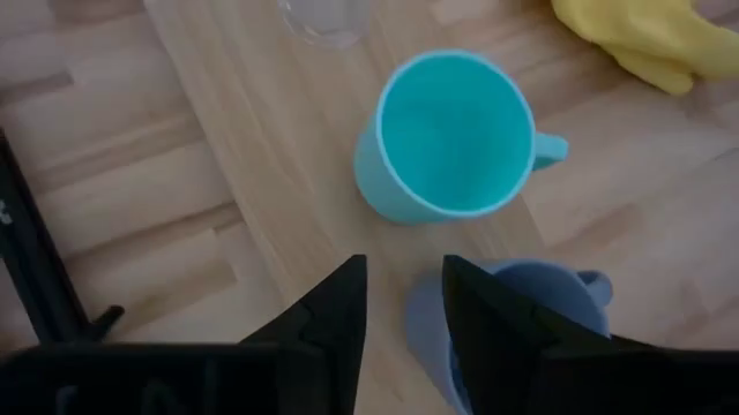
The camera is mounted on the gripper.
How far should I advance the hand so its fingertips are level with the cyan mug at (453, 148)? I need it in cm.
16.8
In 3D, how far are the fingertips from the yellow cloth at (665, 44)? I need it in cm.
38.6
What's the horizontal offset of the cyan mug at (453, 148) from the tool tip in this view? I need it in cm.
4.6 right
